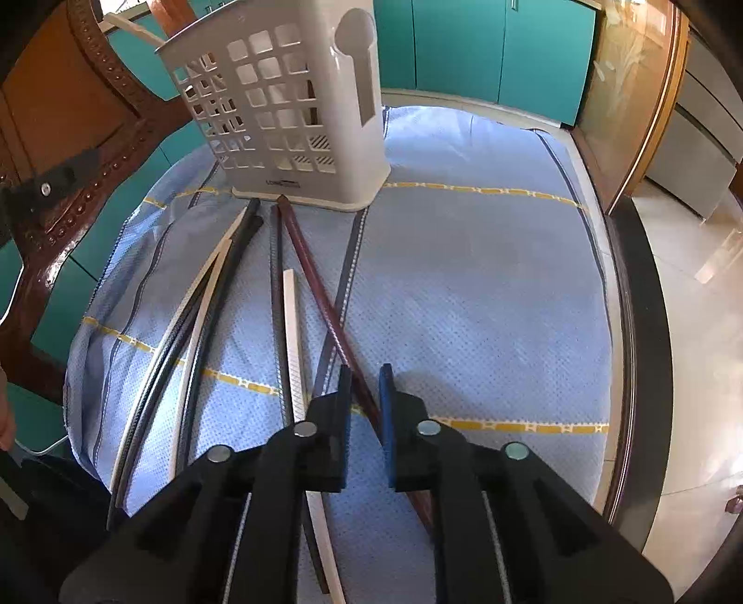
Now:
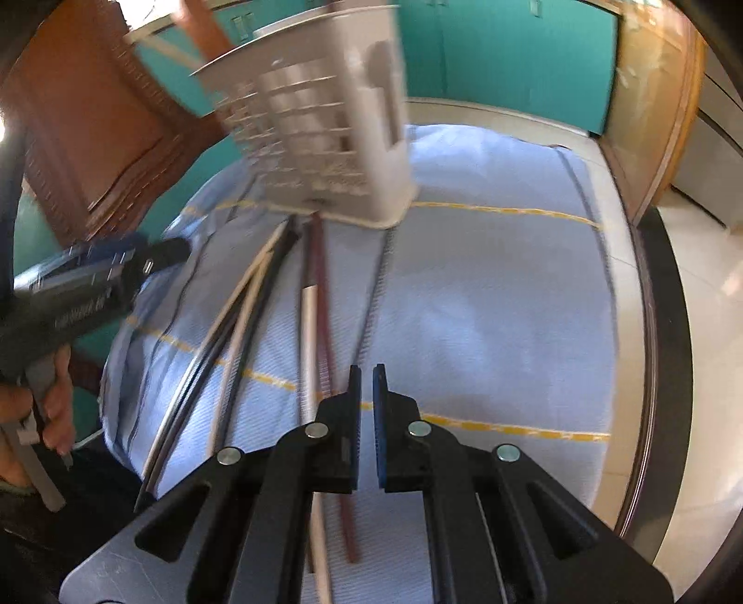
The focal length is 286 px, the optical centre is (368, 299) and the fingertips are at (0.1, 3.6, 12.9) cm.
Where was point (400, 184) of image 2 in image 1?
[373, 163]
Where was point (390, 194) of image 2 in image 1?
[361, 174]
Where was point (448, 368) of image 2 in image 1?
[433, 359]
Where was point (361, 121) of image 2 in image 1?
[330, 93]
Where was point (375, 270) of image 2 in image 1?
[348, 256]
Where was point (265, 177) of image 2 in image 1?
[227, 161]
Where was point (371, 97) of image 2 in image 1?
[342, 67]
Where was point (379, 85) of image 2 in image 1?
[351, 55]
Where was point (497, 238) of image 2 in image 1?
[478, 220]
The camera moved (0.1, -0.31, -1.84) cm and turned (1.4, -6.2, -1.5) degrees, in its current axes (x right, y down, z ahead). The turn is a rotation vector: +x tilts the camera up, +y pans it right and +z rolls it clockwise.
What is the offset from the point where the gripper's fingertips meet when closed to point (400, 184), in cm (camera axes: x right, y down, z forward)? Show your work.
Match in image 1: (373, 163)
Lens distortion: too large to triangulate
Estimated depth ≈ 20.1 cm
Right of the camera ≈ 2.4 cm
Down from the camera ≈ -8.6 cm
From the fingertips = (right, down, depth) − fingertips = (2.4, -8.6, 20.1) − (0.1, 3.6, 12.9) = (2.3, -12.2, 7.2) cm
Between the fingers? no
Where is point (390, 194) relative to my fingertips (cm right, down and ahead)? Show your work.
Match in image 1: (361, 174)
Lens distortion: too large to triangulate
Estimated depth ≈ 19.2 cm
Right of the camera ≈ 1.5 cm
Down from the camera ≈ -7.4 cm
From the fingertips = (right, down, depth) − fingertips = (1.5, -7.4, 19.2) − (0.1, 3.6, 12.9) = (1.4, -11.0, 6.3) cm
Between the fingers? no
